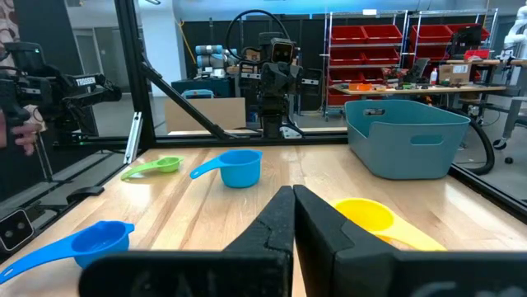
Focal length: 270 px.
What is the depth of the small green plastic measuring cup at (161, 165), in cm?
57.9
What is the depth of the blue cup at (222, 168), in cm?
51.1
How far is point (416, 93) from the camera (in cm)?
284.4
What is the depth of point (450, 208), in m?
0.43
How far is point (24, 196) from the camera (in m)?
2.30
